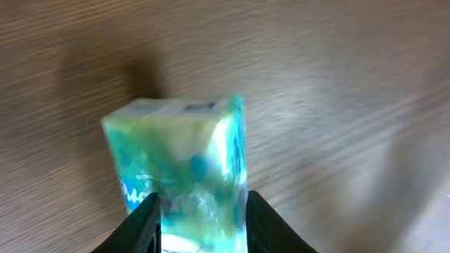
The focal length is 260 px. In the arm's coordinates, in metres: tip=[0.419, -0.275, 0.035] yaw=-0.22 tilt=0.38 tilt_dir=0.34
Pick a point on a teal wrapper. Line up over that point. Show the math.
Teal wrapper: pixel (176, 138)
Where the gripper would land: (203, 205)
Offset right in the image ≈ -0.009 m
Offset up in the image ≈ 0.029 m
Image right, in the arm's axes = (cos(yaw), sin(yaw)) = (cos(-0.22), sin(-0.22)) = (0.976, -0.218)
Image up, in the arm's axes = (-sin(yaw), cos(yaw)) = (0.218, 0.976)
Move = offset right × image right + offset up × image up = -0.009 × (0.976, -0.218) + 0.029 × (0.218, 0.976) = (-0.002, 0.030) m
Target = tip + move = (0.419, -0.275) + (-0.002, 0.030) = (0.417, -0.245) m
Distance to move = √((-0.002)² + 0.030²) = 0.030 m
Lined up before moving (within 0.02 m)? 0.030 ≥ 0.02, so no
